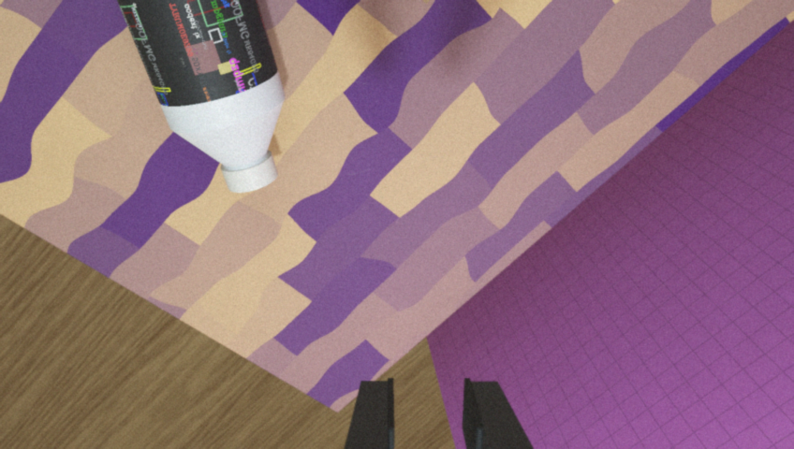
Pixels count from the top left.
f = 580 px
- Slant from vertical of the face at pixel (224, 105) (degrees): 80
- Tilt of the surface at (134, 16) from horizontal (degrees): 43
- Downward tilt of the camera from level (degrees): 60
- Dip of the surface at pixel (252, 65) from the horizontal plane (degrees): 47
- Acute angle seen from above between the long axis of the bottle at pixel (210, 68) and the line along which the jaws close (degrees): 78
